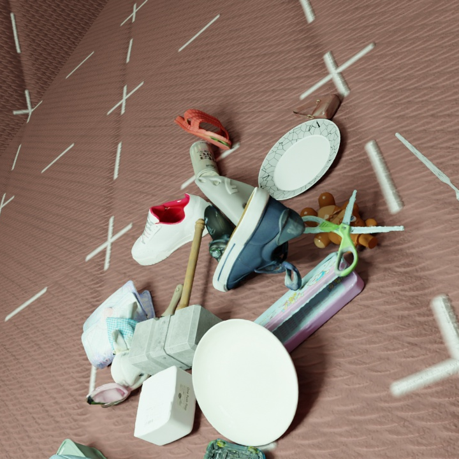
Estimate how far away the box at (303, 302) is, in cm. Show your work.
Edges: (278, 339), (355, 271)
Physical size across the line of sight ≈ 15.8 cm
Apparent size = √((355 - 278)² + (339 - 271)²) = 103 px
Focal length ≈ 580 px
Depth = focal length · physical size / apparent size = 580 · 15.8 / 103 = 89.0 cm
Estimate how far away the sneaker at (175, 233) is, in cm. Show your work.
Edges: (187, 193), (149, 265)
Physical size across the line of sight ≈ 17.6 cm
Apparent size = √((187 - 149)² + (265 - 193)²) = 81 px
Depth = focal length · physical size / apparent size = 580 · 17.6 / 81 = 126.0 cm
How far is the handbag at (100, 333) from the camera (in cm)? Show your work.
Edges: (148, 291), (87, 357)
Physical size across the line of sight ≈ 18.7 cm
Apparent size = √((148 - 87)² + (357 - 291)²) = 90 px
Depth = focal length · physical size / apparent size = 580 · 18.7 / 90 = 120.5 cm
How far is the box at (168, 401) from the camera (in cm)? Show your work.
Edges: (164, 369), (164, 444)
Physical size across the line of sight ≈ 12.6 cm
Apparent size = 444 - 369 = 75 px
Depth = focal length · physical size / apparent size = 580 · 12.6 / 75 = 97.4 cm
